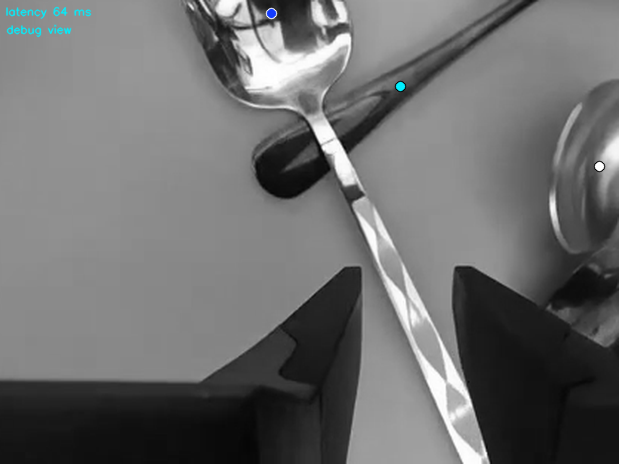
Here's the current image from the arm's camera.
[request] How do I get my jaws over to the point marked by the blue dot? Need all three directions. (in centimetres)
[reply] Left: 3.4 cm; up: 5.9 cm; forward: 4.0 cm
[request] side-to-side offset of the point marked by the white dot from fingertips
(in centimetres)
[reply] Right: 6.3 cm
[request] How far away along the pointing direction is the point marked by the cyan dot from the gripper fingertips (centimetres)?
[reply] Around 5.4 cm
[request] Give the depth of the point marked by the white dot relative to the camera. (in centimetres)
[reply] Around 14.6 cm
